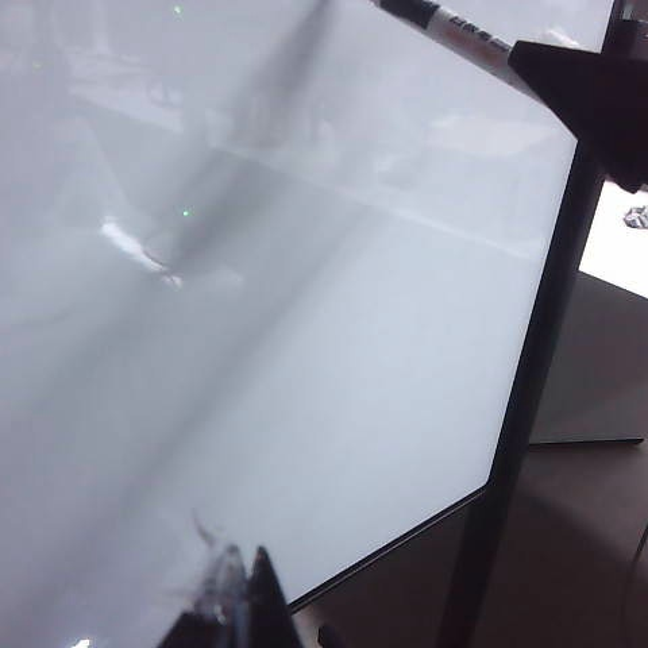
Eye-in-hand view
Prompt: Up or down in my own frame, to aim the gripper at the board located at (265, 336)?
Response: down

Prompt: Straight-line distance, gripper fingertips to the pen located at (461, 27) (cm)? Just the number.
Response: 28.1

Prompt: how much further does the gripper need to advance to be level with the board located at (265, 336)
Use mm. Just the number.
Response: 279

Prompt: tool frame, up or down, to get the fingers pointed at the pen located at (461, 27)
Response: up

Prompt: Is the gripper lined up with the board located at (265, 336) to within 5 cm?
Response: Nope.

